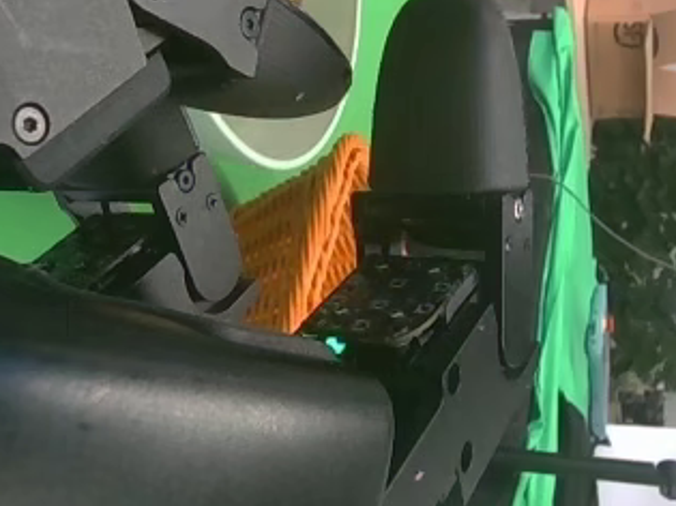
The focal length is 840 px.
A straight line from the basket at x=299, y=224 to the spot at x=541, y=127 would be 95 cm long.
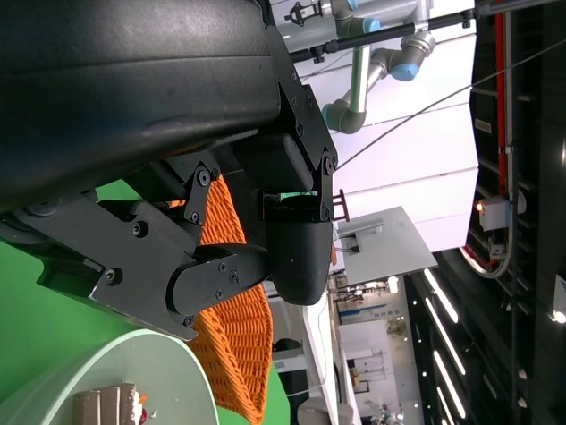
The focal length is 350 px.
A straight line from the spot at x=21, y=293 to the spot at x=204, y=396 would be 16 cm long.
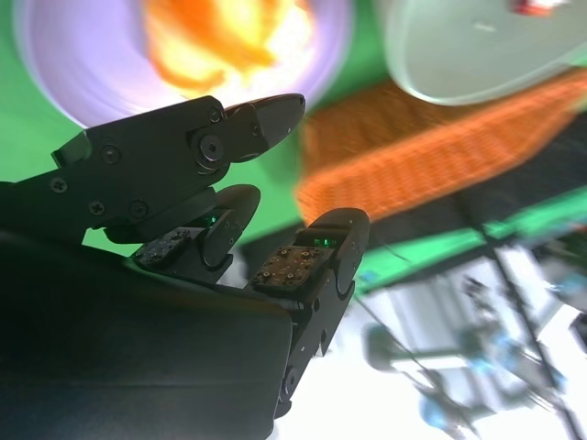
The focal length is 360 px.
A straight line from the spot at x=496, y=318 to the orange woven wicker basket at x=431, y=165 would be 118 cm long.
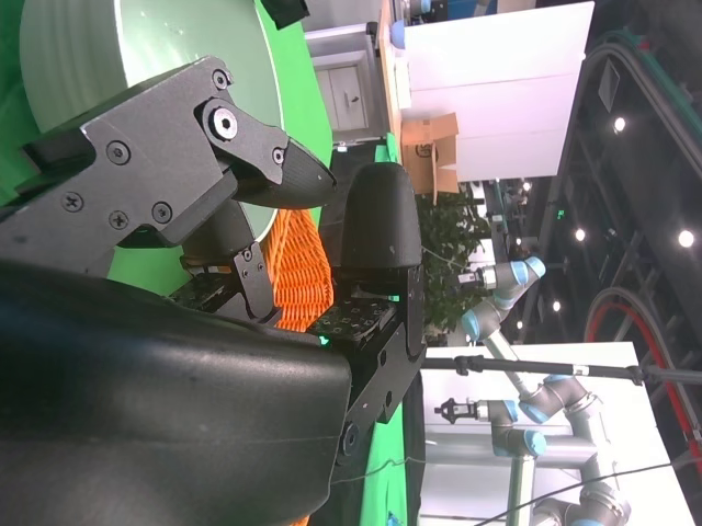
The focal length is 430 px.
A straight line from the basket at x=298, y=275 to the spot at x=678, y=130 would be 370 cm long.
